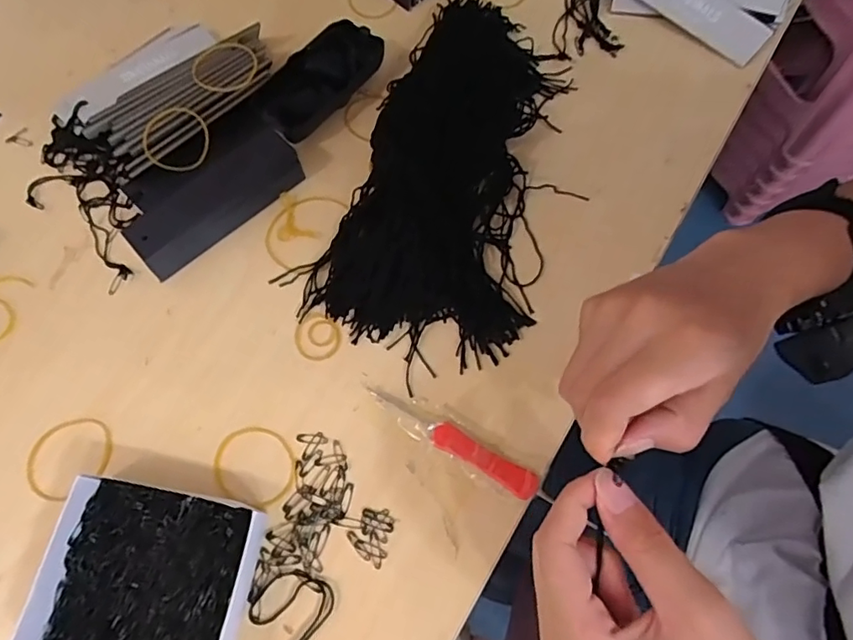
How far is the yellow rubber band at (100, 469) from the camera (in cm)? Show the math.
Edge pixels: (27, 485), (111, 430)
Physical size: about 6.0 cm
Size in the image = sqrt((111 - 27)^2 + (485 - 430)^2) = 100 px
Focal length: about 540 px
Depth = focal length * physical size / size in the image = 540 * 6.0 / 100 = 32.4 cm
